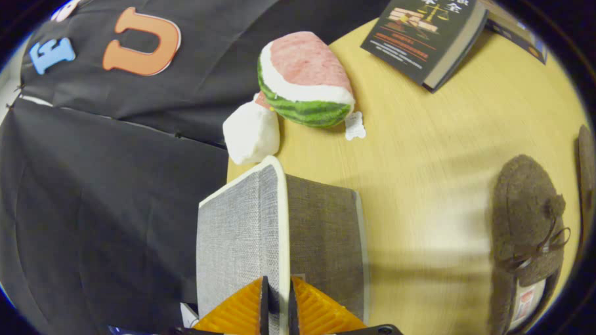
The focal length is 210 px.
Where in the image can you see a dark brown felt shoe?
[526, 236]

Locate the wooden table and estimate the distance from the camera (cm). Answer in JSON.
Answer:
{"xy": [424, 164], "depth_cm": 24.2}

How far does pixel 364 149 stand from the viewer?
321 mm

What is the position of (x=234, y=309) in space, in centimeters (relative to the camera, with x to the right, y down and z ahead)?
(-3.3, 8.6, 8.4)

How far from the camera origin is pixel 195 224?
2.935 ft

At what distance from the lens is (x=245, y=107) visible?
1.495ft

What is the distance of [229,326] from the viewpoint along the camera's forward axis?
0.066 metres

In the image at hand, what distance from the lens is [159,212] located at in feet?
2.592

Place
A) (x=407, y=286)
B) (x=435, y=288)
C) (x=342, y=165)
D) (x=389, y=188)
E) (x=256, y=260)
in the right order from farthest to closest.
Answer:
(x=342, y=165) → (x=389, y=188) → (x=407, y=286) → (x=435, y=288) → (x=256, y=260)

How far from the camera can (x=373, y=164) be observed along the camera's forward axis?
30.1cm

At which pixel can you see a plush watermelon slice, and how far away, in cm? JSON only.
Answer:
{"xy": [306, 77], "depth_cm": 29.7}

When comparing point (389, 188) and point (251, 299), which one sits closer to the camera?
point (251, 299)

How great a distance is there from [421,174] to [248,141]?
12.76 inches

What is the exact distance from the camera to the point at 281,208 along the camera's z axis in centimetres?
13.9

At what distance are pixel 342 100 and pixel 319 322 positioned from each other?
0.291 metres

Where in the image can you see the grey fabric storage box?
[327,236]

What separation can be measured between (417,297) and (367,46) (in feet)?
1.514

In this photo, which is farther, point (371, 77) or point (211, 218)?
point (371, 77)

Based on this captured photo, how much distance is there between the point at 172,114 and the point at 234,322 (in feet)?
3.081

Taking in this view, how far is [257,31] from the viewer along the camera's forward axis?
482 mm

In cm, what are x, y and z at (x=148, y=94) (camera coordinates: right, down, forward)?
(-58.4, -35.9, 63.5)

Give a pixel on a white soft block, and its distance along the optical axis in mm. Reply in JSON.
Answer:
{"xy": [251, 133], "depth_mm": 422}
